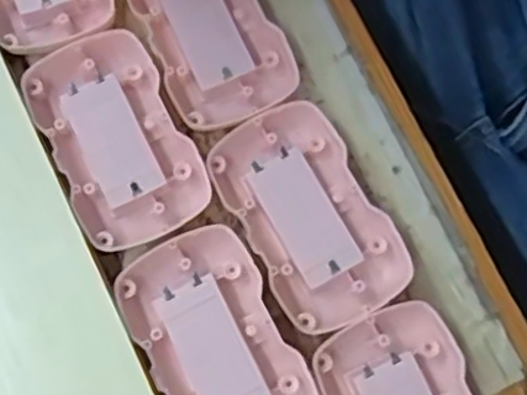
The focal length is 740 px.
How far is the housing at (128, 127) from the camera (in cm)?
31.3
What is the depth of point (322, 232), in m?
0.298
